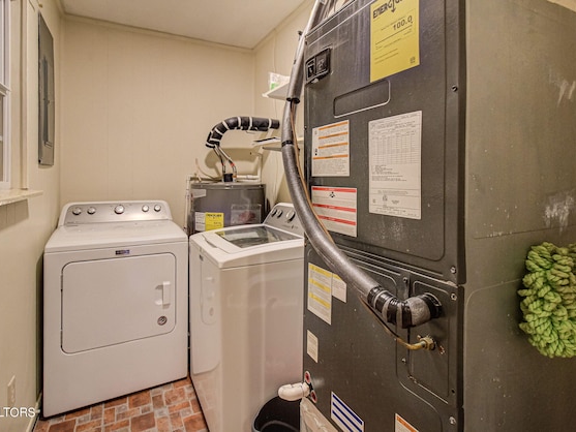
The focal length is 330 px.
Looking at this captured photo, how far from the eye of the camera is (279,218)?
7.30ft

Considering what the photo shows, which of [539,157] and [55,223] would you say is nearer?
[539,157]

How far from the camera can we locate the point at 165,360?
209 centimetres

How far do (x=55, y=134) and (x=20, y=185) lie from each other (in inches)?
40.2

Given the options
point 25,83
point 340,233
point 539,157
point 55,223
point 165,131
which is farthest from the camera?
point 165,131

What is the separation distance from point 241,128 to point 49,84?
1253 mm

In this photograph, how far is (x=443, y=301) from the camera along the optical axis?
66cm

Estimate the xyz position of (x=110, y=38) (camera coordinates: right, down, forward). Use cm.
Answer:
(-139, -138, 254)

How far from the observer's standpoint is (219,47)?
292 cm

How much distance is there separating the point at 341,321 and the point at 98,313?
1563 millimetres

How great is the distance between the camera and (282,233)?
202 centimetres

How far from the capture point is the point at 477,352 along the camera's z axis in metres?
0.66

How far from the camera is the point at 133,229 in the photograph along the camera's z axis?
2.21 metres

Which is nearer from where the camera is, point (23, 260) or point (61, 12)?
point (23, 260)

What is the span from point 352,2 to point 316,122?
318 millimetres

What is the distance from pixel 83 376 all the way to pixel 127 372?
23cm

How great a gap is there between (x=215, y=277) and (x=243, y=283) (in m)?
0.14

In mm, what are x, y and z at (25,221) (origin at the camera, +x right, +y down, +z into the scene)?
(-1242, 27, 1525)

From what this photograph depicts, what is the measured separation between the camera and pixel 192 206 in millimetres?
2462

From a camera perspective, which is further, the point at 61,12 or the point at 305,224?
the point at 61,12

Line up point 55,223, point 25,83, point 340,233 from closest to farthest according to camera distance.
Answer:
point 340,233
point 25,83
point 55,223

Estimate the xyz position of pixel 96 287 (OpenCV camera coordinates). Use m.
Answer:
(-1.09, 0.41, 1.85)

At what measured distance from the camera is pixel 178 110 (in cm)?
280
